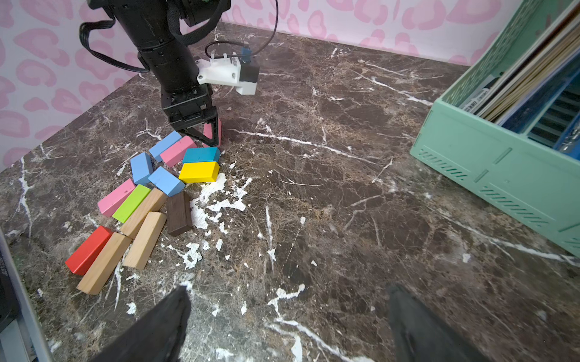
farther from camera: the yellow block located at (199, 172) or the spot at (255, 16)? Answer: The spot at (255, 16)
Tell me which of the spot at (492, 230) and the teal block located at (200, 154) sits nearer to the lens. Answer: The spot at (492, 230)
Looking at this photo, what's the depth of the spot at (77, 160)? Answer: About 428 mm
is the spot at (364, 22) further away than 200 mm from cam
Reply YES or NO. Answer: YES
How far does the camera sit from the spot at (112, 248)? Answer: About 291 mm
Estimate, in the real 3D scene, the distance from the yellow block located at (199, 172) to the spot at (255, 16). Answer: About 549 mm
